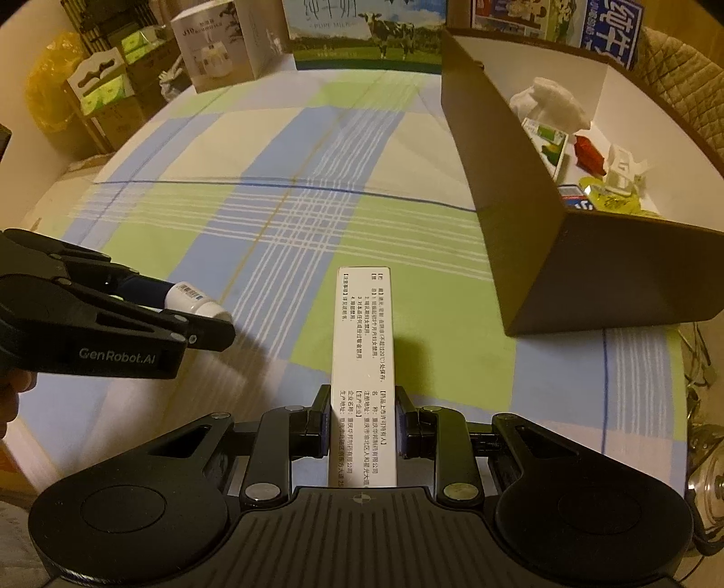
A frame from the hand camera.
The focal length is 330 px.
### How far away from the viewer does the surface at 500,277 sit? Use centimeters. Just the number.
22.2

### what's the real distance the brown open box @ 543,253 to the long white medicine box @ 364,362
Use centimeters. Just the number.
10.0

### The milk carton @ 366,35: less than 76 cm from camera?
Yes.

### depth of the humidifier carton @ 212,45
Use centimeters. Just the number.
41.8

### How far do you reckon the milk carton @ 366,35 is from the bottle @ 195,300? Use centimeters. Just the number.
49.8

